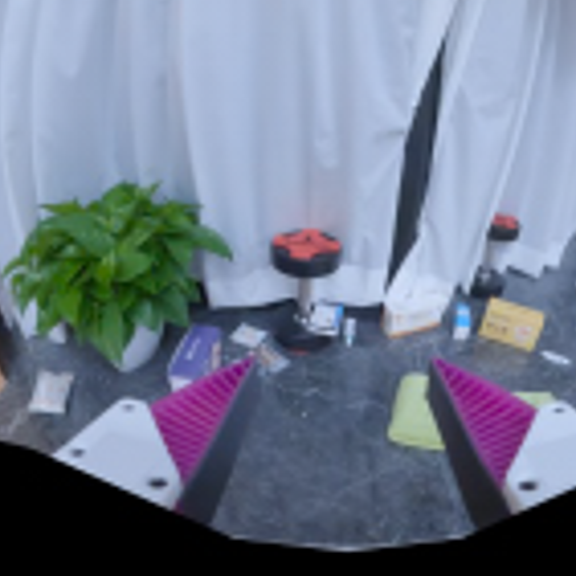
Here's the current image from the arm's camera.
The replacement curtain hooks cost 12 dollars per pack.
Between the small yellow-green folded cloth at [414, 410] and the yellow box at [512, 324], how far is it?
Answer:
40.3 centimetres
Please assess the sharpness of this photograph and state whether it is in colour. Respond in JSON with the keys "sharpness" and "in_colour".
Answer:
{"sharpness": "somewhat blurry", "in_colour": true}
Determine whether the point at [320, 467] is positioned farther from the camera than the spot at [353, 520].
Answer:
yep
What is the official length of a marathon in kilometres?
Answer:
42.195 kilometres
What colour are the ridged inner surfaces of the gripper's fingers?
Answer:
Magenta
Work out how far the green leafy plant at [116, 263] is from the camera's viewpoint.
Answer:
52.8 centimetres
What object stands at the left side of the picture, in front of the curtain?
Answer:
A potted leafy plant
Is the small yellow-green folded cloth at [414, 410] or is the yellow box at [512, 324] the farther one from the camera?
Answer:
the yellow box
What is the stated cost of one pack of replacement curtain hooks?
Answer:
One pack of replacement curtain hooks costs 12 dollars.
